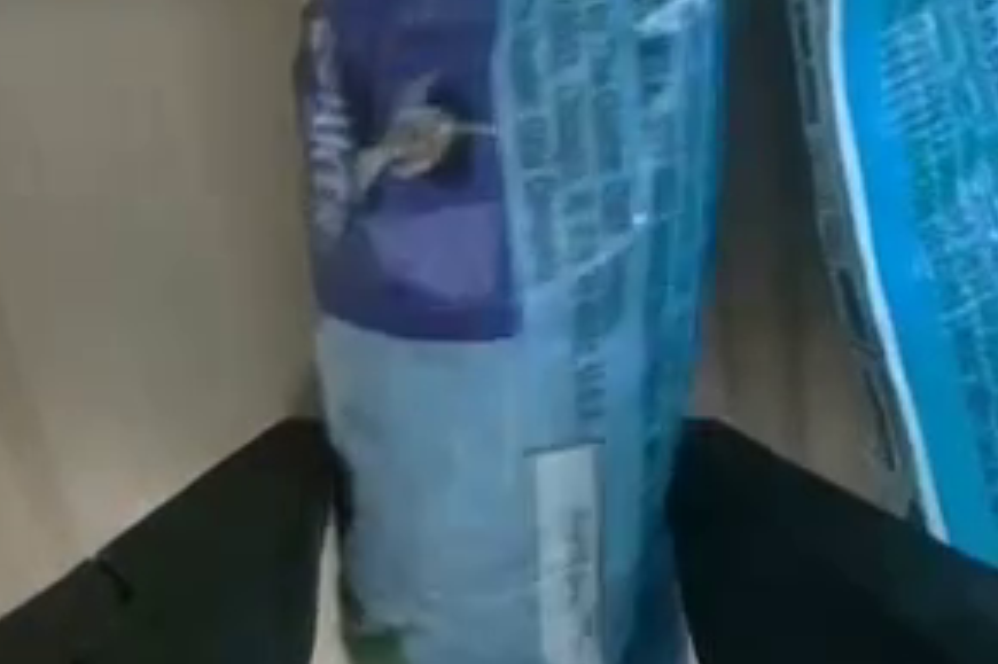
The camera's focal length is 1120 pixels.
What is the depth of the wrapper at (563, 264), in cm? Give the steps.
Physical span ≈ 2.9 cm
Edges: (314, 264), (707, 264)
Apparent span = 707 - 314 = 393 px
Distance = focal length * physical span / apparent span = 1120 * 2.9 / 393 = 8.3 cm
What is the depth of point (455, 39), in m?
0.07
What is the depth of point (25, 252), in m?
0.09
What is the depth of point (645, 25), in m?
0.07
